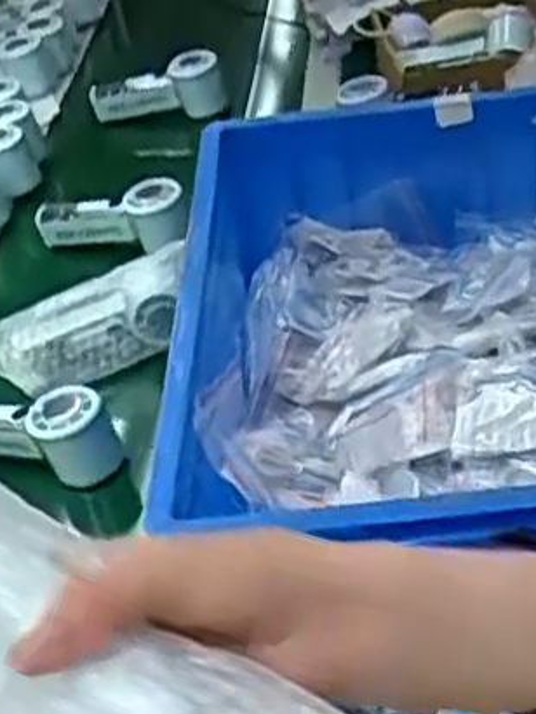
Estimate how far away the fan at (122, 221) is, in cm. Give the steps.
Edges: (41, 239), (187, 203)
Actual span ≈ 14.9 cm
Span in pixels = √((187 − 41)² + (239 − 203)²) = 150 px
Focal length ≈ 1080 px
Depth = focal length × actual span ÷ span in pixels = 1080 × 14.9 ÷ 150 = 107.3 cm
